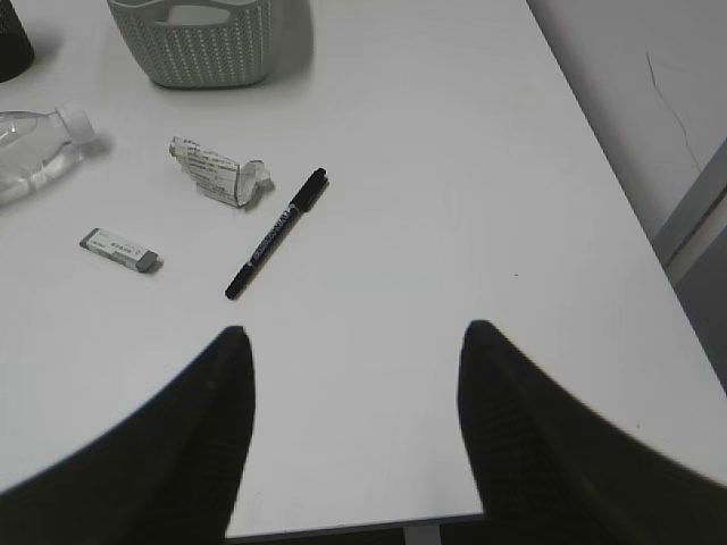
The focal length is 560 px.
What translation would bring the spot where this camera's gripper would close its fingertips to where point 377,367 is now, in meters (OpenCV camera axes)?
(0.009, 0.050, 0.241)

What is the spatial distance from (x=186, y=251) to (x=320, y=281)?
0.10 m

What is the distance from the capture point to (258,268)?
0.41 meters

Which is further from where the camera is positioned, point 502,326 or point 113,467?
point 502,326

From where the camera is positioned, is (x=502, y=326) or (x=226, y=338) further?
(x=502, y=326)

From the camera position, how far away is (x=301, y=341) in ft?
1.22

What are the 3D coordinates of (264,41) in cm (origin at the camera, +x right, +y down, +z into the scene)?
(-9.1, -18.8, 50.1)

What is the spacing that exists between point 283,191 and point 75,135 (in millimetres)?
172

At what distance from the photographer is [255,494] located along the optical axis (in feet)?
1.03

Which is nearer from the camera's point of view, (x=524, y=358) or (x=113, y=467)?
(x=113, y=467)

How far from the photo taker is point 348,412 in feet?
1.13

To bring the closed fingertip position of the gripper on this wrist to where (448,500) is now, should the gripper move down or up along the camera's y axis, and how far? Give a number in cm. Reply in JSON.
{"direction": "down", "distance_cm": 11.4}

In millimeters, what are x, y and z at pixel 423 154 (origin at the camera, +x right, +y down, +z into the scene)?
(50, -85, 487)

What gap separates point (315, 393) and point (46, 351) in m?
0.18

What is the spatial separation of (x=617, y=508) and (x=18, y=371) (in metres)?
0.39

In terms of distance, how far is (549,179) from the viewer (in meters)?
0.47

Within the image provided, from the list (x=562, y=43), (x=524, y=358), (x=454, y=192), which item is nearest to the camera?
(x=524, y=358)

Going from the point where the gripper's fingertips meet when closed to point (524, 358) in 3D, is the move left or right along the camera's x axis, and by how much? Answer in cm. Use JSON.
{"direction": "right", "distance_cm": 3.0}

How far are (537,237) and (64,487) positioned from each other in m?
0.41

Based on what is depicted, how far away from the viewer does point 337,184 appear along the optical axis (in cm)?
46.3

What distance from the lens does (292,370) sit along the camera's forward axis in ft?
1.18

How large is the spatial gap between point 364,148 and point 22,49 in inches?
13.60

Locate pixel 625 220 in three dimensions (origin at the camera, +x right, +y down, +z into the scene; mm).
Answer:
(206, -25, 446)

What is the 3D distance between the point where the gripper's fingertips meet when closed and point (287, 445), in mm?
232

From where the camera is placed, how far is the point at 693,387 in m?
0.36

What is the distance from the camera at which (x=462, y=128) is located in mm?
509

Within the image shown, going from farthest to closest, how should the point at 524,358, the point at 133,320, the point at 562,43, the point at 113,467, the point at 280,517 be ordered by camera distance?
the point at 562,43 > the point at 133,320 > the point at 280,517 > the point at 524,358 > the point at 113,467
